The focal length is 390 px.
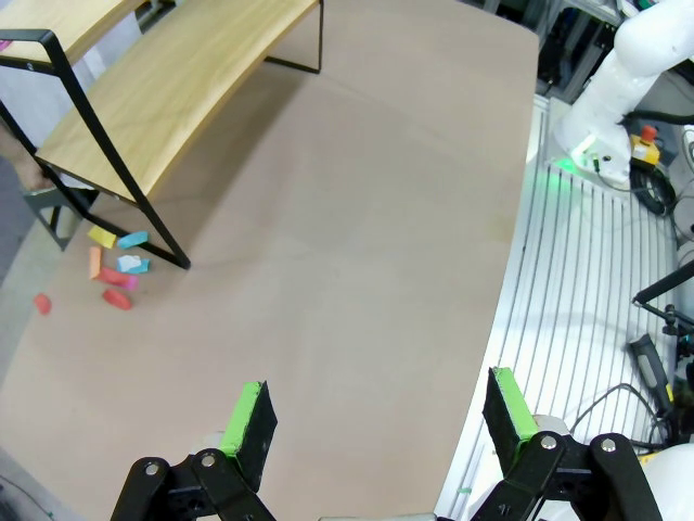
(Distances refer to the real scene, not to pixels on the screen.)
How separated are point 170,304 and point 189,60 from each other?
311 mm

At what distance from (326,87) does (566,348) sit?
2.050 feet

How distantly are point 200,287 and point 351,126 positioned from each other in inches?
13.12

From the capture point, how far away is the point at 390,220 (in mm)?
534

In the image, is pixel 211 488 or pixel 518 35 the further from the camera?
pixel 518 35

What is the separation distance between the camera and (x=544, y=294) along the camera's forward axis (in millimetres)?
668

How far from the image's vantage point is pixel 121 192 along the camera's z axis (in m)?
0.339

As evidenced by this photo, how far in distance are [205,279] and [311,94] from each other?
0.352 m

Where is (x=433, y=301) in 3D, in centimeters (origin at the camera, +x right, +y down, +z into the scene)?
(10.3, 4.2, 49.5)

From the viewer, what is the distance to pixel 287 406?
433 mm

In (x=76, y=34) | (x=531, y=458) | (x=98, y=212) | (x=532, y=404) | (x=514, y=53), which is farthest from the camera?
(x=514, y=53)

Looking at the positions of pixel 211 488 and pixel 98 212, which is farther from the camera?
pixel 98 212

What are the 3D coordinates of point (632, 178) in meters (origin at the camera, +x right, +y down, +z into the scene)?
(0.700, -0.223, 0.791)

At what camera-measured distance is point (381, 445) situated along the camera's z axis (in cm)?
42.4

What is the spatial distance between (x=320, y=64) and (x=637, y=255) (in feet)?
2.541

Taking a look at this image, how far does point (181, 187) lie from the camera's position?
0.530 m

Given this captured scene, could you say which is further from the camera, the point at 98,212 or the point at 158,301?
the point at 98,212

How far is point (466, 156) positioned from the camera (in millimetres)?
589

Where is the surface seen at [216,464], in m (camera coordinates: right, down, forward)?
(-0.037, 0.054, 0.094)

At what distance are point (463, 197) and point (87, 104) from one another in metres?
0.489

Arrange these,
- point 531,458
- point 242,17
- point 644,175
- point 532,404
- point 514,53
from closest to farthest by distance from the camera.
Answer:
1. point 531,458
2. point 242,17
3. point 532,404
4. point 514,53
5. point 644,175

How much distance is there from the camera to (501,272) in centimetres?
51.7

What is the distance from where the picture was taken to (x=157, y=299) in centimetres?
46.6
